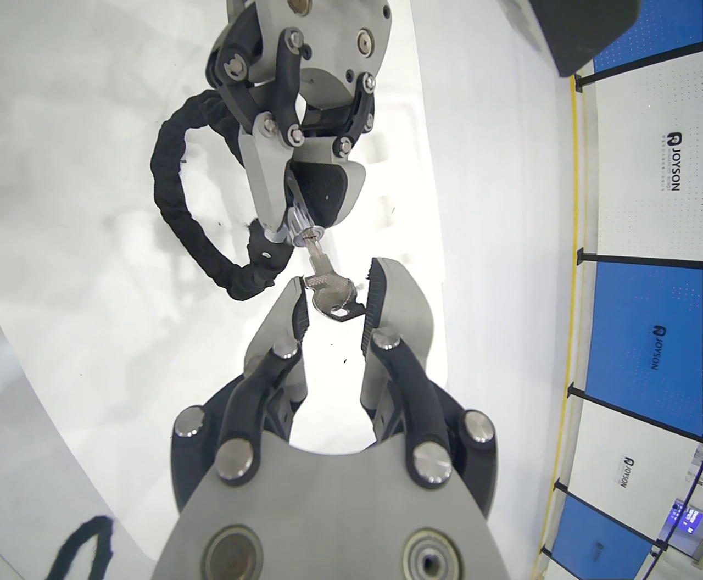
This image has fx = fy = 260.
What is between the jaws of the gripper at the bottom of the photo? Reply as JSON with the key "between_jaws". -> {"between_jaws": "key"}
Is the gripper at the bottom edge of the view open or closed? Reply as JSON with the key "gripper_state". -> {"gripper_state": "open"}
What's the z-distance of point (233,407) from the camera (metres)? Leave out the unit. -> 0.066
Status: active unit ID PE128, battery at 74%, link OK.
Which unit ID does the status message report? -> PE128
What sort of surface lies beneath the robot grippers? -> A plain white surface
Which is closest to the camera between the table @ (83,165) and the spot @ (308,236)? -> spot @ (308,236)
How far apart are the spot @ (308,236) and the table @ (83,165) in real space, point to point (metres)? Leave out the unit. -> 0.278
